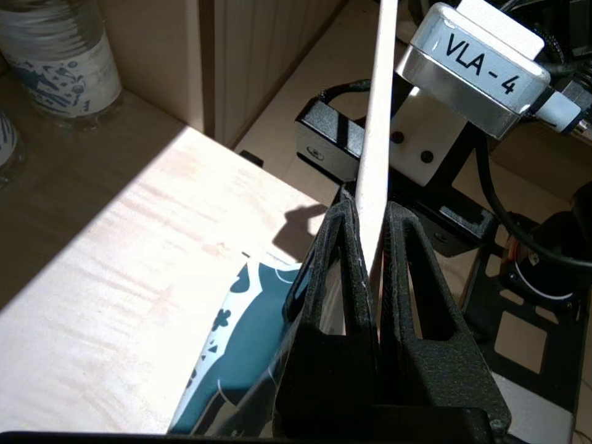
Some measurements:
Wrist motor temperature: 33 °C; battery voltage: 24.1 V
Report the depth value at the pale wooden table seen at (94, 246). (Unit: inches) Digits only. 12.4
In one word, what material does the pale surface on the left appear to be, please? Wood.
Tell me how far it is between point (144, 148) and point (2, 410). (Unit: inches) Digits only. 8.3
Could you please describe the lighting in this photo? Bright light with strong, dark shadows.
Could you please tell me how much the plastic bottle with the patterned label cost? Sorry, I can't tell its price from the photo.
Say how far the pale wooden table seen at (94, 246) is from point (93, 391). (Unit: inches) Digits only. 4.1
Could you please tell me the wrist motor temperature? The wrist motor temperature is 33 °C.
